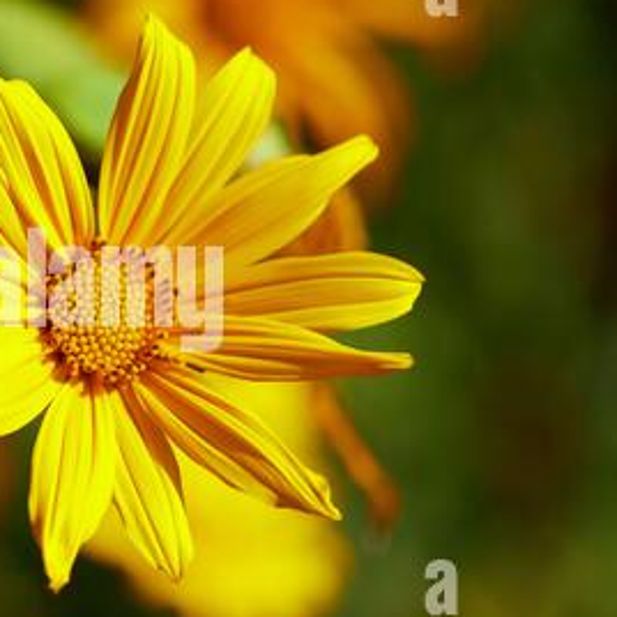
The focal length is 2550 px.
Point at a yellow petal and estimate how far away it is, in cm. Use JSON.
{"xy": [146, 136], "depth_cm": 44.2}
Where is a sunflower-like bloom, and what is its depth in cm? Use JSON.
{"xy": [139, 360], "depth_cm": 44.7}
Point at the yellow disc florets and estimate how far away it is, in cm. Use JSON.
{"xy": [104, 318], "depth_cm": 44.5}
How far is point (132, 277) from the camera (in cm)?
44.7
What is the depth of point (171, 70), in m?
0.44
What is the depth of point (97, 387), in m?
0.45
